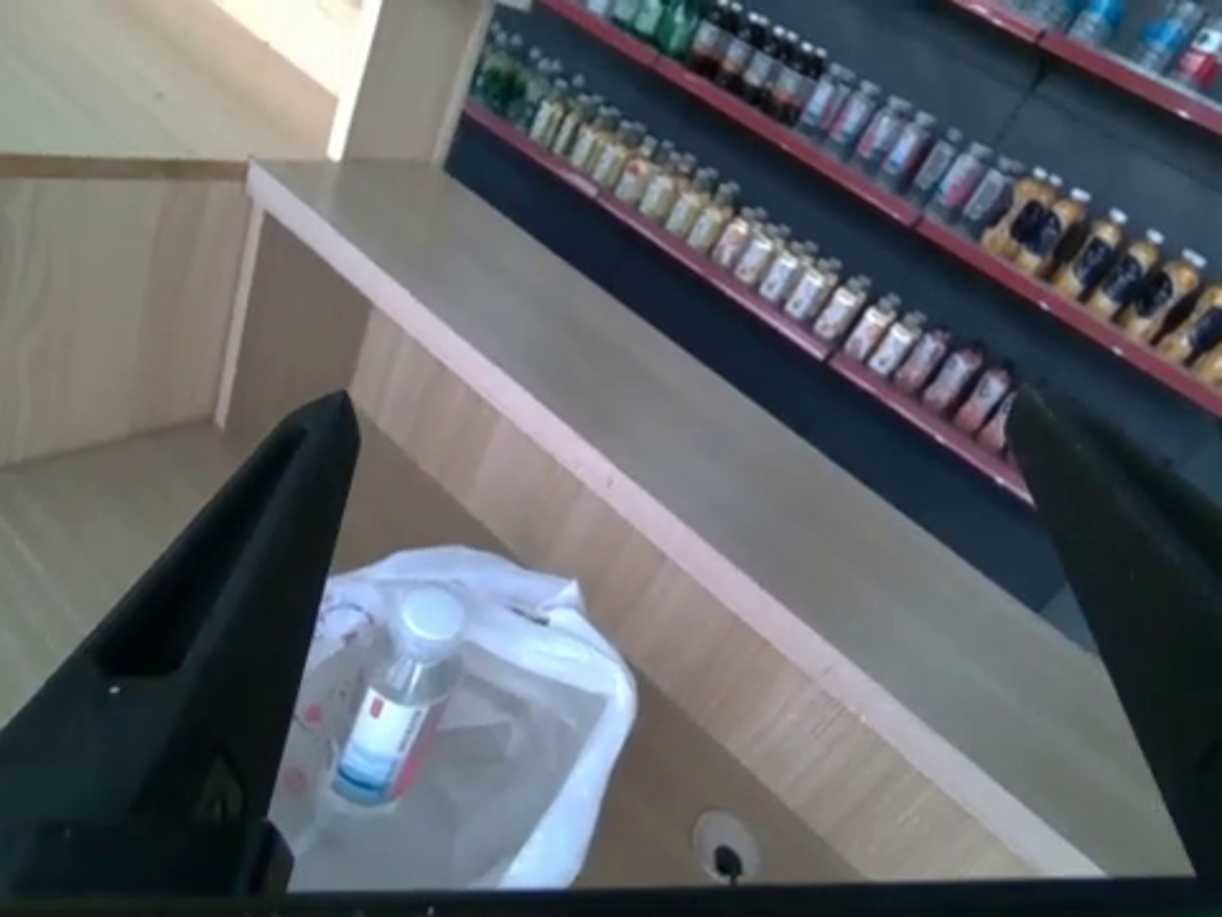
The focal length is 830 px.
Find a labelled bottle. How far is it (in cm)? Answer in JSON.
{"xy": [1083, 271], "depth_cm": 158.3}
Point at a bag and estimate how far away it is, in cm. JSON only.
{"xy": [490, 826], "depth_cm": 52.3}
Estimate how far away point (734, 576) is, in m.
0.445
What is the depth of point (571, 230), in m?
2.206
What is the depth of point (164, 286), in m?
0.613
